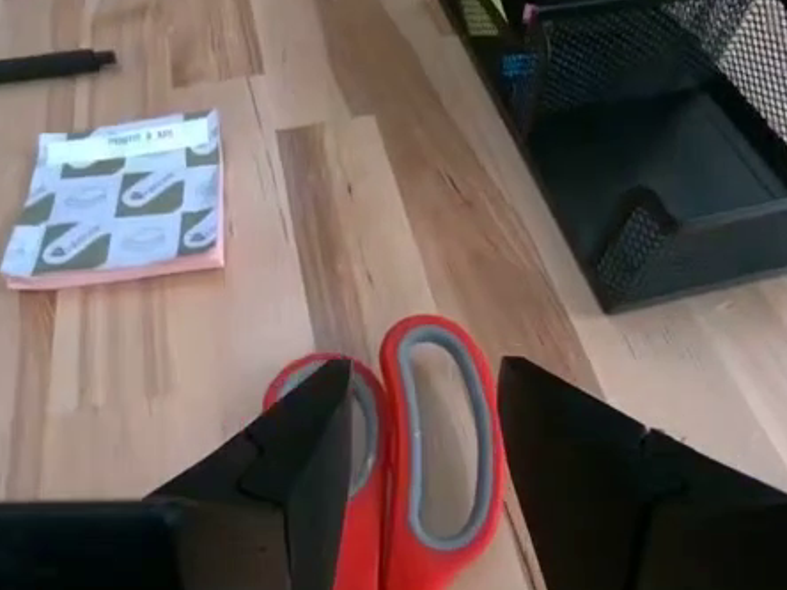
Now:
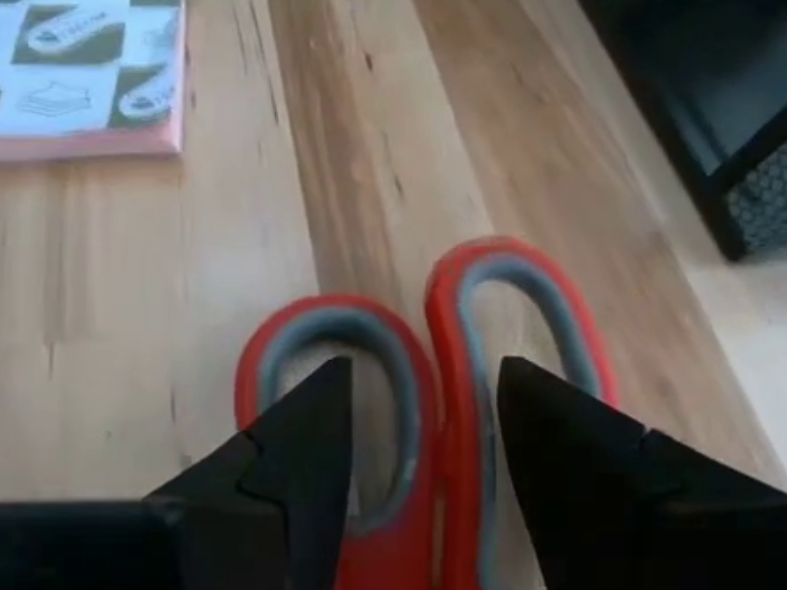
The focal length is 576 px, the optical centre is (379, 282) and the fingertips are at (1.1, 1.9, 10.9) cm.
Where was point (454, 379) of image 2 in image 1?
[398, 406]
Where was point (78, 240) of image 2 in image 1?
[162, 327]
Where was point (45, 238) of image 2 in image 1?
[141, 328]
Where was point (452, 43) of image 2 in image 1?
[409, 167]
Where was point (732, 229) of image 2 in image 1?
[602, 290]
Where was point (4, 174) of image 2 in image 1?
[113, 287]
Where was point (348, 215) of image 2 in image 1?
[334, 298]
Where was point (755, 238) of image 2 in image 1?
[615, 297]
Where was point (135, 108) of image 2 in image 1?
[193, 241]
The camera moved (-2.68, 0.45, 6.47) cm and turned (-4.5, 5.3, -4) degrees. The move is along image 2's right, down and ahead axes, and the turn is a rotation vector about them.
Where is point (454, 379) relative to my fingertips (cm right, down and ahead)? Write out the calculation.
In image 1: (398, 406)
Lens distortion: small
With the camera's turn undone = (398, 406) rotated by (4.5, -5.3, 4) degrees = (338, 359)
Parallax in x = 338 - 454 = -116 px
Pixels from centre = 338 - 379 = -41 px
Depth = (focal length · move right - pixels from centre · move ahead) / parallax = (576 · (-2.68) - (-41) · 6.47) / (-116) = (-1543.68 - (-265.27)) / (-116) = -1278.41 / (-116) = 11.0 cm
Right of the camera = (x - centre x) · depth / focal length = (454 - 379) · 11.0 / 576 = 1.4 cm
Down from the camera = (y - centre y) · depth / focal length = (379 - 282) · 11.0 / 576 = 1.9 cm
From the fingertips = (right, down, depth) - fingertips = (1.4, 1.9, 11.0) - (1.1, 1.9, 10.9) = (0.3, 0.0, 0.1) cm
Between the fingers? yes
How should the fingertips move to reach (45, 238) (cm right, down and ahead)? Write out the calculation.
In image 1: (141, 328)
Lens distortion: small, but the parallax is too slight for a reliable depth
Depth by eye ≈ 12.4 cm
Right of the camera = (x - centre x) · depth / focal length = (45 - 379) · 12.4 / 576 = -7.2 cm
Down from the camera = (y - centre y) · depth / focal length = (238 - 282) · 12.4 / 576 = -0.9 cm
From the fingertips = (right, down, depth) - fingertips = (-7.2, -0.9, 12.4) - (1.1, 1.9, 10.9) = (-8.3, -2.8, 1.5) cm
Between the fingers? no
